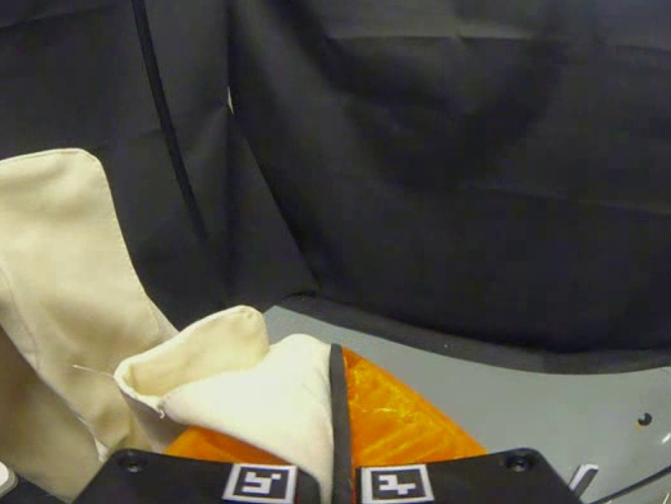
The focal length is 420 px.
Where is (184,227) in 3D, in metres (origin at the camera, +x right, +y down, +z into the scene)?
(-0.373, -0.060, 0.967)

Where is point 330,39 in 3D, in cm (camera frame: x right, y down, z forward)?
(-0.9, -53.1, 79.4)

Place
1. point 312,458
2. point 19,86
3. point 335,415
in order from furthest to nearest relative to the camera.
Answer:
point 19,86 > point 335,415 > point 312,458

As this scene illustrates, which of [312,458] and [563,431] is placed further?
[563,431]

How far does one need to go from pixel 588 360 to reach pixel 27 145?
1.411 meters

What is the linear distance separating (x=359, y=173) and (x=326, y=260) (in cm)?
29.3

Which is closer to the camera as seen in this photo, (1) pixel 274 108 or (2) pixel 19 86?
(2) pixel 19 86

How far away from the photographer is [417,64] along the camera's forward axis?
74.0 cm

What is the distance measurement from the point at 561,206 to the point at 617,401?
1.925 ft

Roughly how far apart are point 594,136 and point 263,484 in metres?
0.822

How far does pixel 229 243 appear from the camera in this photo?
110.3cm

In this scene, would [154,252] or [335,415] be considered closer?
[335,415]

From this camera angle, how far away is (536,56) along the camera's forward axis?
24.68 inches

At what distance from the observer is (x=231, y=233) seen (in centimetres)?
109.8

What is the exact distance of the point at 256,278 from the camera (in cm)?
115.3

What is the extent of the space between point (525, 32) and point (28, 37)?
0.979 metres

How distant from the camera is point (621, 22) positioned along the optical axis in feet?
1.654

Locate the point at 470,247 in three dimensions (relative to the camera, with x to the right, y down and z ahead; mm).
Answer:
(304, -3, 890)

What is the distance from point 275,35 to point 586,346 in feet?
3.862

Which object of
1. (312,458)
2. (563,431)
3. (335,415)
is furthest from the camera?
(563,431)

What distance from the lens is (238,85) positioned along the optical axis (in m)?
0.934

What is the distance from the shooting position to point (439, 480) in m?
0.075

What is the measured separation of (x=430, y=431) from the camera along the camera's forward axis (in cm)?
10.2
